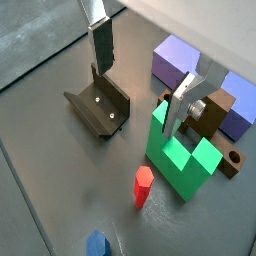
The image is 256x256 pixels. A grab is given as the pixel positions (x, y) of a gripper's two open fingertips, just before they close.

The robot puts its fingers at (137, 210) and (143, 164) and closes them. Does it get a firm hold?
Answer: Yes

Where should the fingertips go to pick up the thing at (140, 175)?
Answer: [[128, 180], [158, 193]]

